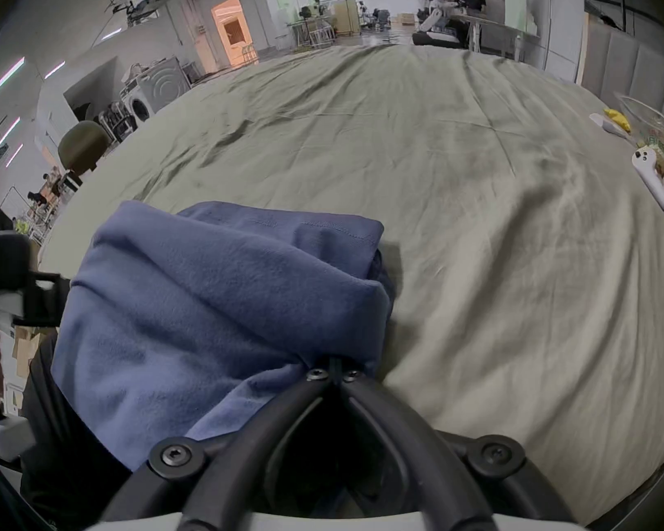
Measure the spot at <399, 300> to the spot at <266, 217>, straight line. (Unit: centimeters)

9.2 centimeters

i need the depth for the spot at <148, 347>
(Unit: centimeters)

11.6 centimeters

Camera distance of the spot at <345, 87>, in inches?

11.4 inches

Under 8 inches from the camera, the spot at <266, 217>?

yes

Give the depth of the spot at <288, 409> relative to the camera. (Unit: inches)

2.6 inches

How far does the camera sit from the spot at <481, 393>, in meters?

0.085 meters

